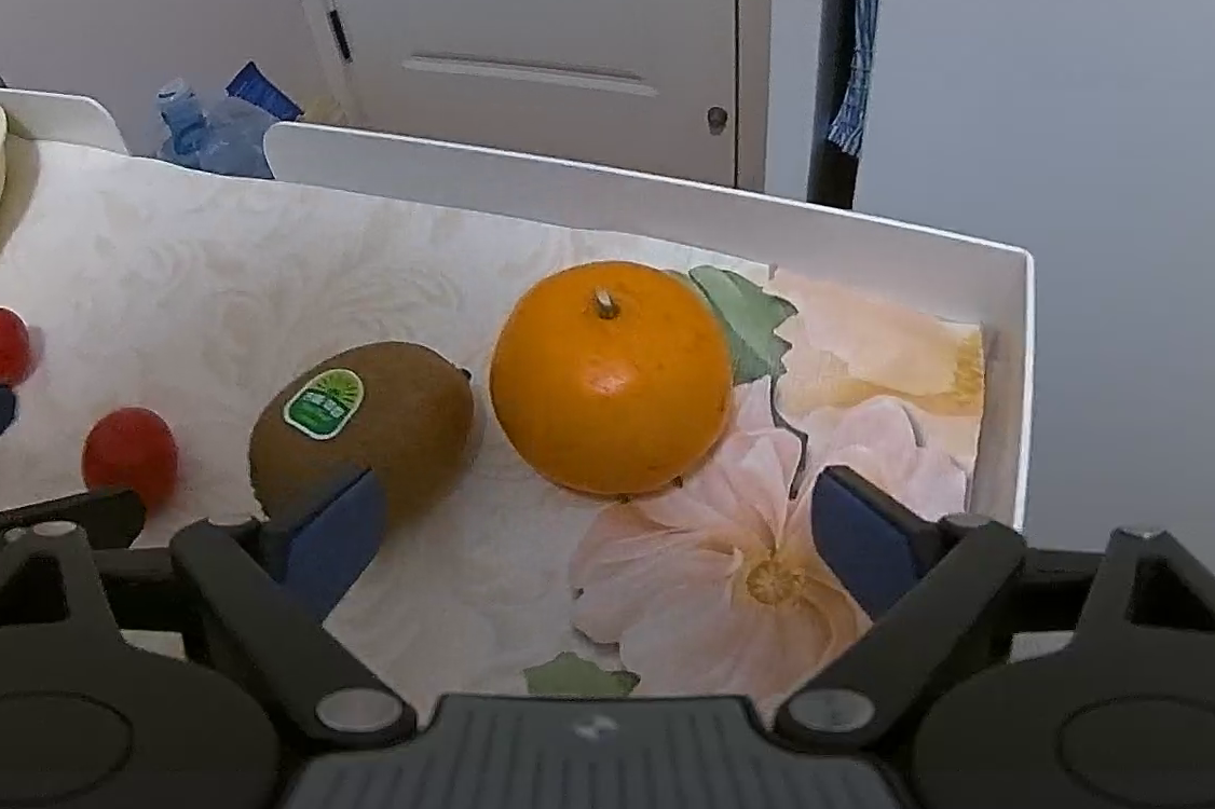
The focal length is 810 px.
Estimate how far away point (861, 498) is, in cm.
11.9
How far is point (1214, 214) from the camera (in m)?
0.24
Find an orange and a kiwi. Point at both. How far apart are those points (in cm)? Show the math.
Orange: at (612, 374), depth ≈ 18.3 cm
Kiwi: at (362, 432), depth ≈ 18.8 cm
Gap in the image plane ≈ 6.3 cm
Depth gap = 18.8 − 18.3 = 0.5 cm
Distance = √(gap in the image plane² + depth gap²) = √(6.3² + 0.5²) = 6.3 cm
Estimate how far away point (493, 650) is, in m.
0.18
